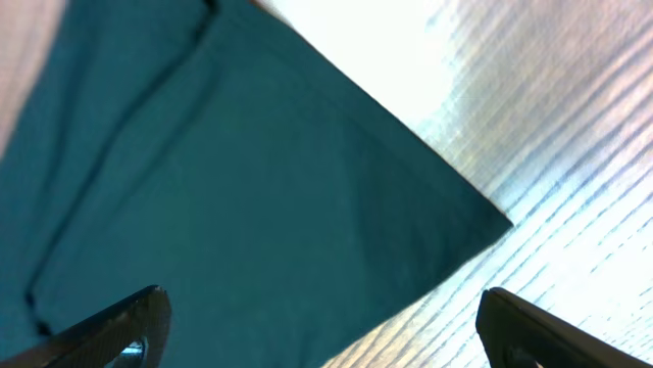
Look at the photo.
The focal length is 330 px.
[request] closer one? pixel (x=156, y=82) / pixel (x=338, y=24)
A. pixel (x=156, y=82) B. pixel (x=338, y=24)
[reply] B.
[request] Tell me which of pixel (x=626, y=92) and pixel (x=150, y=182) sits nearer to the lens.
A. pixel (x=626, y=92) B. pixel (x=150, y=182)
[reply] A.
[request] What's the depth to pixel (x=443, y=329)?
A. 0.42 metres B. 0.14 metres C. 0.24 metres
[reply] C.
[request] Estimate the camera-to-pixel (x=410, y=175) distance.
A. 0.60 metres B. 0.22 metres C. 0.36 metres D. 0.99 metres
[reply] B.
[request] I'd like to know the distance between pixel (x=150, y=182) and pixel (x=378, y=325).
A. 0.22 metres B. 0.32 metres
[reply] A.
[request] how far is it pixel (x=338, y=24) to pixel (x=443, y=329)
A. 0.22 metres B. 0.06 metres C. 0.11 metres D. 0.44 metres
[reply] A.
